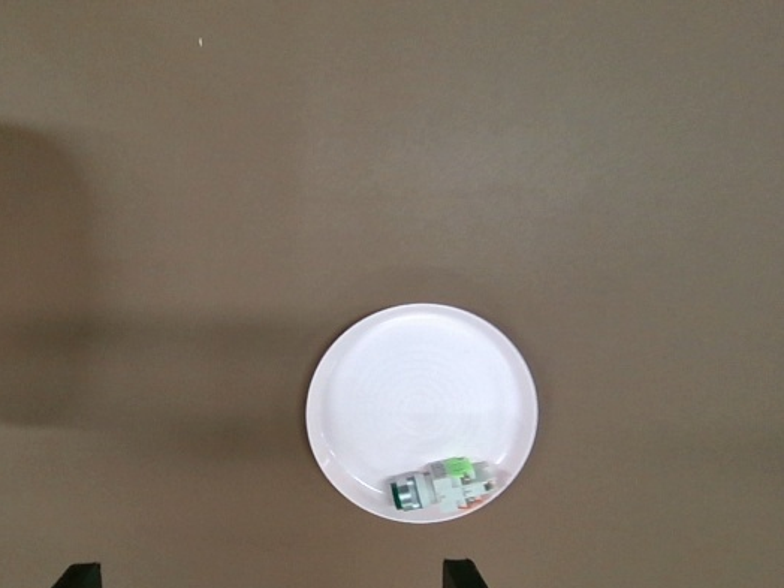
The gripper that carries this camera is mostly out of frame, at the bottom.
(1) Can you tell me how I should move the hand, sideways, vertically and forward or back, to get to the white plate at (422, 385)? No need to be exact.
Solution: Estimate: 11cm right, 0cm up and 32cm forward.
